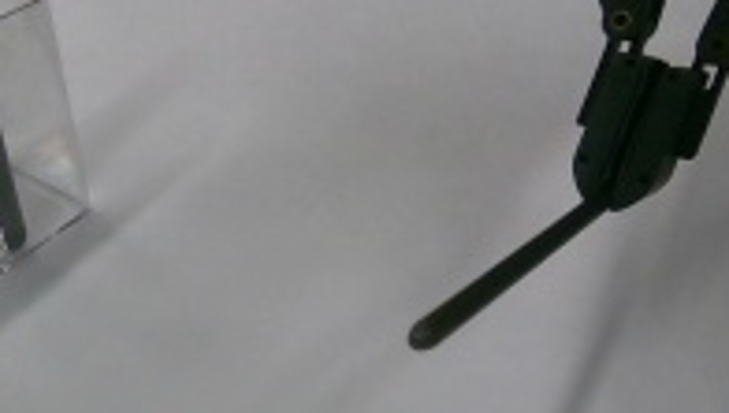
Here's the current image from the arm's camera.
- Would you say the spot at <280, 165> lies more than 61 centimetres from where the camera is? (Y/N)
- N
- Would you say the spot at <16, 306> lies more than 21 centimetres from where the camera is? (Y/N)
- Y
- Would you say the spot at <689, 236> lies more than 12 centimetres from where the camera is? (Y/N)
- Y
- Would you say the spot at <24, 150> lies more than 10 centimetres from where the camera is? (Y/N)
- Y
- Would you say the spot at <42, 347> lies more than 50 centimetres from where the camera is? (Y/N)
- N
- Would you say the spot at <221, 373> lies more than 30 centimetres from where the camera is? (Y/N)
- N
